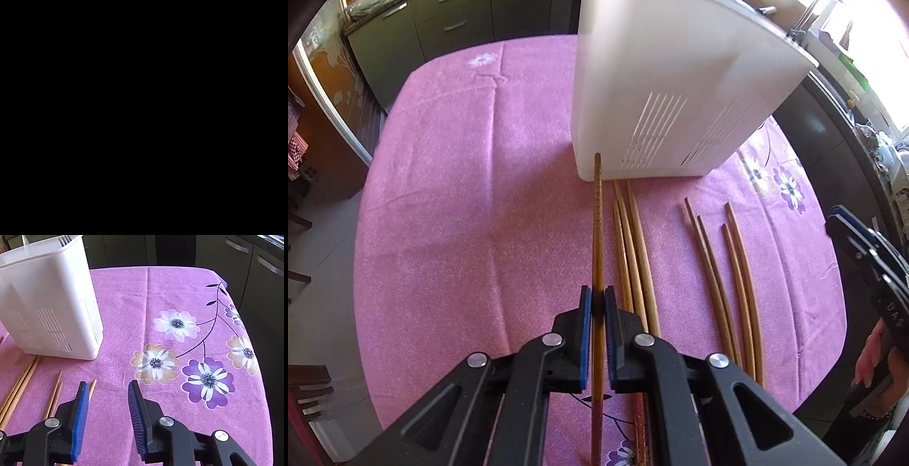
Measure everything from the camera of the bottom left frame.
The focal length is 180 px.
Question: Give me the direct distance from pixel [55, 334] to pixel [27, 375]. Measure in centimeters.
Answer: roughly 8.6 cm

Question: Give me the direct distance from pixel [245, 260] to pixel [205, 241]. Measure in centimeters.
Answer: roughly 28.1 cm

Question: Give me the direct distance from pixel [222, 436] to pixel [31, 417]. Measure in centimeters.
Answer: roughly 21.6 cm

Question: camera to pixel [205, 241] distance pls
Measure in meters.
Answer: Approximately 0.752 m.

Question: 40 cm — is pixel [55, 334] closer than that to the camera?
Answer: Yes

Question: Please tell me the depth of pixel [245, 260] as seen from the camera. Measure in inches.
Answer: Roughly 22.0 in from the viewpoint.

